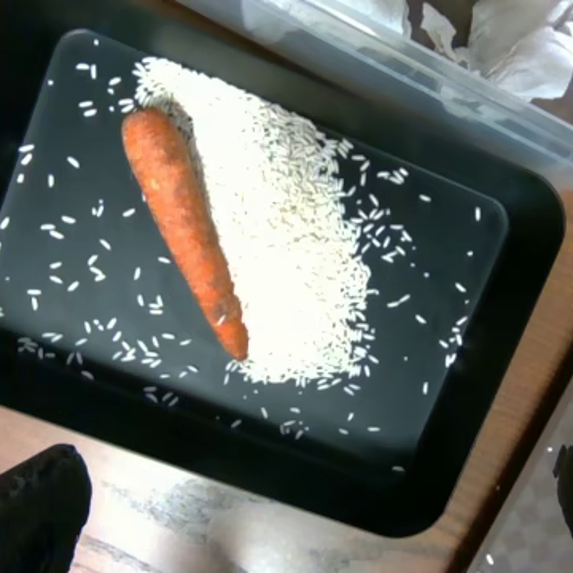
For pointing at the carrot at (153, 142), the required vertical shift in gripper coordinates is up.
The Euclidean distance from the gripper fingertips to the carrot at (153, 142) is 0.188 m.
